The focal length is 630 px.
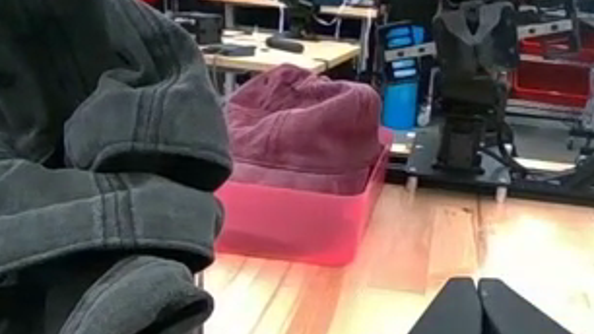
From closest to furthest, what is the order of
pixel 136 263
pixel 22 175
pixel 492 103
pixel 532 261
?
pixel 136 263 < pixel 22 175 < pixel 532 261 < pixel 492 103

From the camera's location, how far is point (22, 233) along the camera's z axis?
0.810 feet

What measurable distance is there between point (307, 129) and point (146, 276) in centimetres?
39.2

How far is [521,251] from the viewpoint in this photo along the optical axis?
584 mm

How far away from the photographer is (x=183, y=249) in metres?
0.25

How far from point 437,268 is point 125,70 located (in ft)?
1.13

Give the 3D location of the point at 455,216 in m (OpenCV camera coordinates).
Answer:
(0.172, 0.053, 0.663)

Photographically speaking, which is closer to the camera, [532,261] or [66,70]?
[66,70]

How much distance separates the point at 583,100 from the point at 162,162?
16.047 ft

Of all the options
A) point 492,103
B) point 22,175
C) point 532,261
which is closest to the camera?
point 22,175

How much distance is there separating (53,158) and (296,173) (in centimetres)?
32.3

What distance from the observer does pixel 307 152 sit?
0.61m

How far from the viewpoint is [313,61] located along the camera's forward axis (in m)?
2.15

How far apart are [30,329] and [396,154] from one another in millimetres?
617

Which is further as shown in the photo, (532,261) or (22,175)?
(532,261)

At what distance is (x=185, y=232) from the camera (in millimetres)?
253

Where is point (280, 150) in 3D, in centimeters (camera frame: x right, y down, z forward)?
(-1.2, -1.5, 60.9)

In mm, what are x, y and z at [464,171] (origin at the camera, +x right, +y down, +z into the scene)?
(204, 5, 740)

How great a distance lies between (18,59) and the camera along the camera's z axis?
30.1 cm

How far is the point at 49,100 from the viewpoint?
0.30m

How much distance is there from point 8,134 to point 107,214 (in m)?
0.09

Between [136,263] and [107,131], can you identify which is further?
[107,131]

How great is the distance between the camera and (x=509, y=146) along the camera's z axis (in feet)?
2.51
